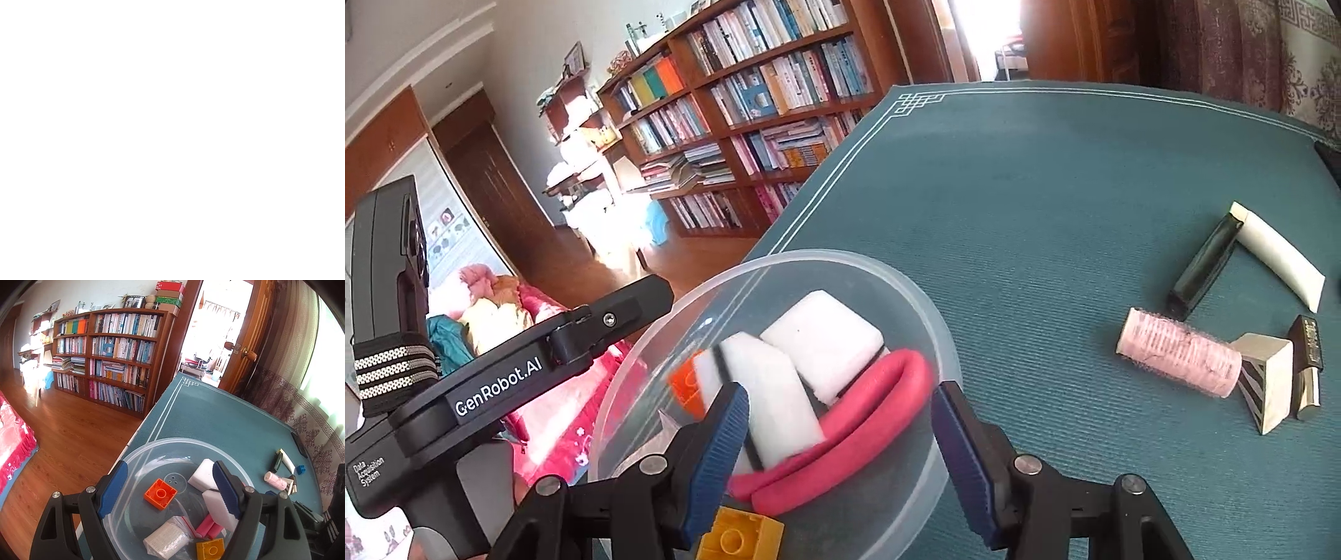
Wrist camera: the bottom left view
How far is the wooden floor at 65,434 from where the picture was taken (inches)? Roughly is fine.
38
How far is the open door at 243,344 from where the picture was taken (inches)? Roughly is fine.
18
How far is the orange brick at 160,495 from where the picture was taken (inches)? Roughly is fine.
6
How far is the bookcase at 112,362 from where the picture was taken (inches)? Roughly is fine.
45
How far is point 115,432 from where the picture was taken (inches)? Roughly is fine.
46
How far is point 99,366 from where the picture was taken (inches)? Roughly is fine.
46
